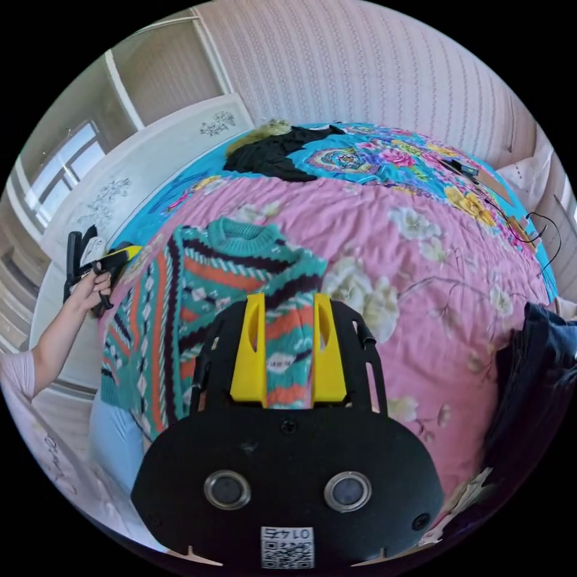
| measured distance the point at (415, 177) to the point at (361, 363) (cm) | 66.7 |
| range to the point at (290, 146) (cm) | 62.4 |
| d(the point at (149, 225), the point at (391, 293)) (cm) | 99.5 |
